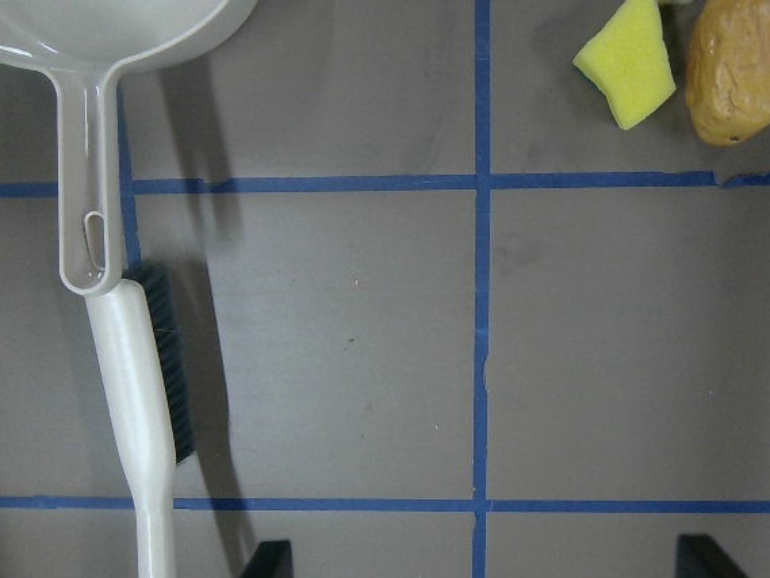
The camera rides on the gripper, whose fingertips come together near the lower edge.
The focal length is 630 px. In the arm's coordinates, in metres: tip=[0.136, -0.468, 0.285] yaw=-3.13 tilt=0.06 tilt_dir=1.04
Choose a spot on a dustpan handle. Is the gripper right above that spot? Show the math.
Dustpan handle: pixel (88, 183)
Where the gripper would land: (469, 344)
Offset right in the image: about -0.215 m
Offset up in the image: about 0.112 m
Image right, in the arm's axes = (cos(yaw), sin(yaw)) = (cos(-3.13), sin(-3.13)) = (-1.000, -0.012)
Image up, in the arm's axes = (-sin(yaw), cos(yaw)) = (0.012, -1.000)
Move = offset right * image right + offset up * image up = -0.215 * (-1.000, -0.012) + 0.112 * (0.012, -1.000) = (0.216, -0.109) m
New position = tip + move = (0.136, -0.468) + (0.216, -0.109) = (0.352, -0.577) m
Distance to move = sqrt(0.216^2 + (-0.109)^2) = 0.242 m
Lined up (within 0.02 m)? 0.242 >= 0.02, so no
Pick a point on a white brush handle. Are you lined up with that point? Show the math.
White brush handle: pixel (118, 312)
Where the gripper would land: (469, 344)
Offset right in the image: about -0.216 m
Offset up in the image: about 0.036 m
Image right, in the arm's axes = (cos(yaw), sin(yaw)) = (cos(-3.13), sin(-3.13)) = (-1.000, -0.012)
Image up, in the arm's axes = (-sin(yaw), cos(yaw)) = (0.012, -1.000)
Move = offset right * image right + offset up * image up = -0.216 * (-1.000, -0.012) + 0.036 * (0.012, -1.000) = (0.216, -0.033) m
New position = tip + move = (0.136, -0.468) + (0.216, -0.033) = (0.352, -0.501) m
Distance to move = sqrt(0.216^2 + (-0.033)^2) = 0.219 m
Lined up (within 0.02 m)? 0.219 >= 0.02, so no
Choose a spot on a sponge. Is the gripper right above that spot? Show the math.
Sponge: pixel (624, 60)
Where the gripper would land: (469, 344)
Offset right in the image: about 0.095 m
Offset up in the image: about 0.177 m
Image right, in the arm's axes = (cos(yaw), sin(yaw)) = (cos(-3.13), sin(-3.13)) = (-1.000, -0.012)
Image up, in the arm's axes = (-sin(yaw), cos(yaw)) = (0.012, -1.000)
Move = offset right * image right + offset up * image up = 0.095 * (-1.000, -0.012) + 0.177 * (0.012, -1.000) = (-0.093, -0.178) m
New position = tip + move = (0.136, -0.468) + (-0.093, -0.178) = (0.043, -0.646) m
Distance to move = sqrt((-0.093)^2 + (-0.178)^2) = 0.201 m
Lined up (within 0.02 m)? 0.201 >= 0.02, so no
